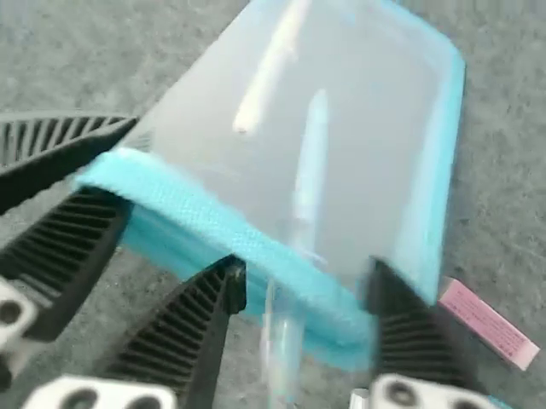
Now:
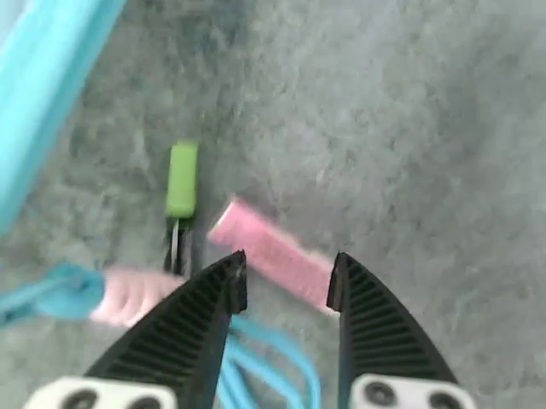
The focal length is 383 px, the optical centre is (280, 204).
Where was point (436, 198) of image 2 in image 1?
out of view
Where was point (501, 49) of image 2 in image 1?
out of view
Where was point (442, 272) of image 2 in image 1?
out of view
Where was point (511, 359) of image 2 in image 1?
out of view
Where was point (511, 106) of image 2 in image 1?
out of view
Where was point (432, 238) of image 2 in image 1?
out of view
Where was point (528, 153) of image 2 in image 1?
out of view
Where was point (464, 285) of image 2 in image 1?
out of view
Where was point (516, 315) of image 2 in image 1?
out of view
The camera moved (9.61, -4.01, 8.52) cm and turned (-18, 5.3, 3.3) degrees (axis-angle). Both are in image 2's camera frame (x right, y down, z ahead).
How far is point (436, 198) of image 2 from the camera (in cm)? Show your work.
Match in image 1: out of view, so can't triangulate
Depth ≈ 17.0 cm
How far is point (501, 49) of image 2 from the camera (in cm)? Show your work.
Match in image 1: out of view, so can't triangulate
Depth ≈ 16.6 cm
